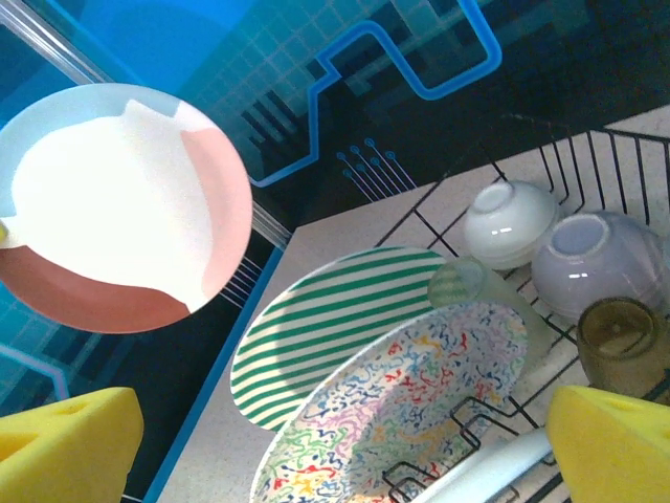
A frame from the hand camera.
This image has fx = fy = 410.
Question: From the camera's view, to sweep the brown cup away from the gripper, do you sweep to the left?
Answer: No

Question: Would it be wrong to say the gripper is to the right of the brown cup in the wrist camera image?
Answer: Yes

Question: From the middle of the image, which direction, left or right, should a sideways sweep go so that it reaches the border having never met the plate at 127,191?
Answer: Right

